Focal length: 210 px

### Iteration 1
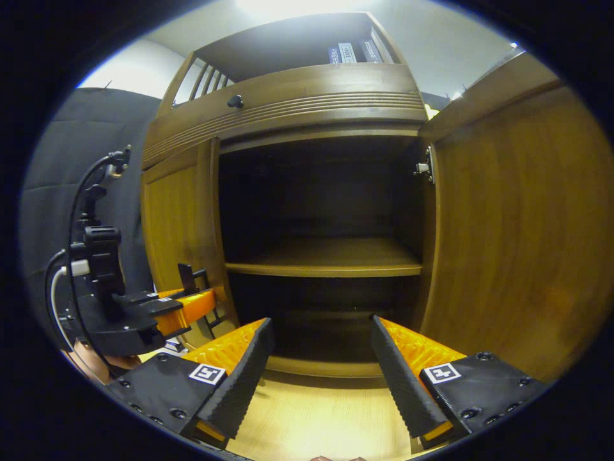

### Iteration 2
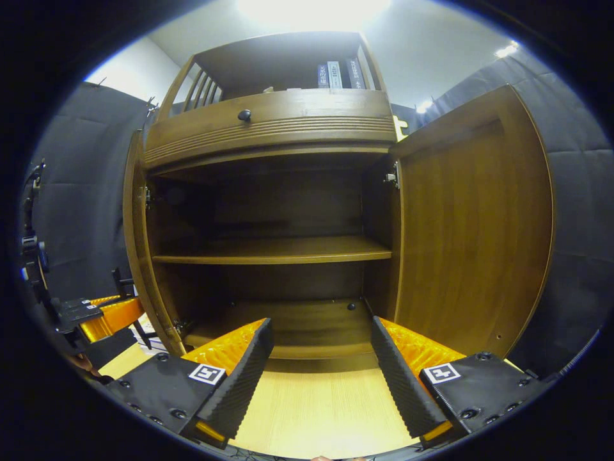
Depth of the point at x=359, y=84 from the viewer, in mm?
Approx. 409 mm.
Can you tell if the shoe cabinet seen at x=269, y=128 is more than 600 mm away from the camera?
No.
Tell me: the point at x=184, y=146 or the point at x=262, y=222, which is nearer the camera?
The point at x=184, y=146.
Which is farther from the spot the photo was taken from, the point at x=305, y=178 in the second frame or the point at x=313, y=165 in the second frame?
The point at x=305, y=178 in the second frame.
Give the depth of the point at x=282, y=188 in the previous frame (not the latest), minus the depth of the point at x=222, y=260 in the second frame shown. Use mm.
228 mm.
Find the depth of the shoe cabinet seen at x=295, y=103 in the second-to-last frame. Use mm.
Approx. 245 mm.
